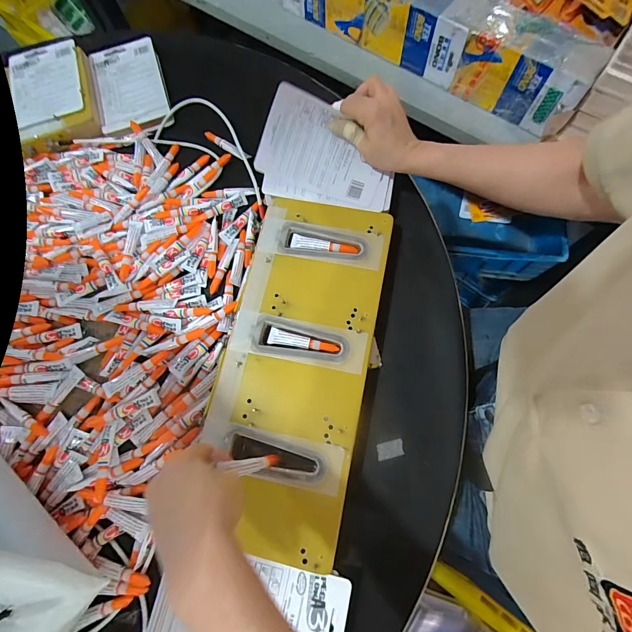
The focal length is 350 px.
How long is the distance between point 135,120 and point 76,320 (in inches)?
13.16

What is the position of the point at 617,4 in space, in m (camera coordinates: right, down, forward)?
(0.463, -0.479, 0.535)

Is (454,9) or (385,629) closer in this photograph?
(385,629)

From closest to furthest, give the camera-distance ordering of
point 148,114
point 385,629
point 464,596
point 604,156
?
point 604,156 → point 385,629 → point 464,596 → point 148,114

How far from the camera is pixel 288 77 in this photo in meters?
0.612

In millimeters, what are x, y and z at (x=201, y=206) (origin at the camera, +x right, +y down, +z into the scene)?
(-165, -158, 501)

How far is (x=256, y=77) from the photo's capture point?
0.629 m

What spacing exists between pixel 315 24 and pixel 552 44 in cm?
37.8

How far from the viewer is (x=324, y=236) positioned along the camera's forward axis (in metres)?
0.452

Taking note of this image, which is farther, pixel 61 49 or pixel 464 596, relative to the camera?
pixel 61 49

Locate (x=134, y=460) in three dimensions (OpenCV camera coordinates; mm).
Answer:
(-215, 171, 413)

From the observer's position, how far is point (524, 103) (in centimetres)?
49.5

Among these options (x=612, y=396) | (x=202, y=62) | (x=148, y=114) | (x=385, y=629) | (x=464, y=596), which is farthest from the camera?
(x=202, y=62)

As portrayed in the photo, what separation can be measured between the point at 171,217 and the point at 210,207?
5.6cm

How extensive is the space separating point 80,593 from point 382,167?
1.844 ft

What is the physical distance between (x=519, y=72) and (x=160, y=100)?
1.736 ft

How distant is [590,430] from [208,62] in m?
0.782

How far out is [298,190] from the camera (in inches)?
18.43

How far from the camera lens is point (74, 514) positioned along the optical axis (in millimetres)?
396

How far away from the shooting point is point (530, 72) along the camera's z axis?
459 mm

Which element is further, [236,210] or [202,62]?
[202,62]

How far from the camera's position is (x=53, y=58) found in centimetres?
57.0

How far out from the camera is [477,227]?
2.667ft
